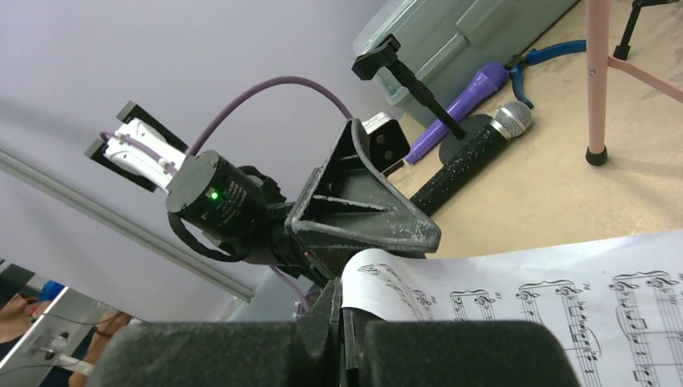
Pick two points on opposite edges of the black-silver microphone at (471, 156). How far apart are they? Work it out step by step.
Physical size ≈ 4.2 cm
Edge pixels: (463, 148), (483, 167)
Size in pixels = √((483 - 463)² + (167 - 148)²) = 28 px
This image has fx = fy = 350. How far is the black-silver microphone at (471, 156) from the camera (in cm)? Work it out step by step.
Distance from the camera = focal length × physical size / size in pixels = 350 × 4.2 / 28 = 52.5 cm
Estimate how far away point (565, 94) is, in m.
0.489
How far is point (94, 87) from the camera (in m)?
0.675
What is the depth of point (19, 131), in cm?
65.7
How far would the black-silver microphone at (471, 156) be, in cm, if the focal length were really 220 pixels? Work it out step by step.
Distance from the camera = focal length × physical size / size in pixels = 220 × 4.2 / 28 = 33.0 cm
